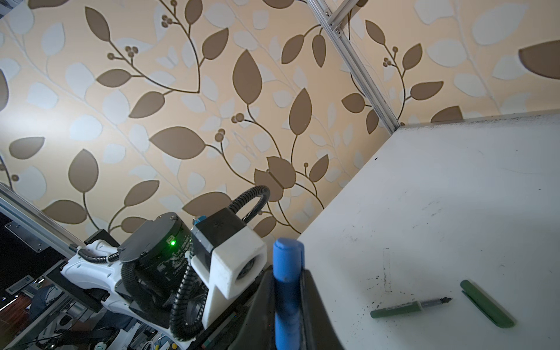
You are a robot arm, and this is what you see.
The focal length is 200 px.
What distance separates the short rounded blue plastic cap seen at x=286, y=257 from the camera?
Options: 8 cm | 12 cm | 18 cm
Answer: 8 cm
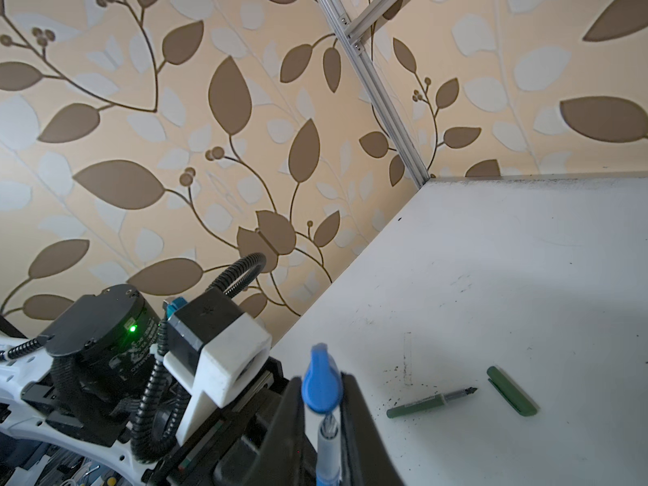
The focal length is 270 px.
What distance separates pixel x=198, y=171 from the camera?
Options: 35 cm | 107 cm | 187 cm | 62 cm
Answer: 62 cm
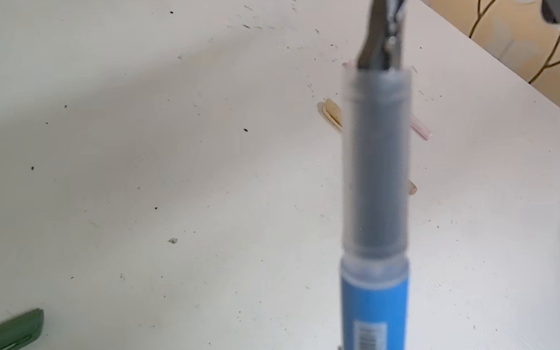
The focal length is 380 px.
What distance separates pixel x=5, y=167 from the camera?
Options: 19 cm | 34 cm
Answer: 34 cm
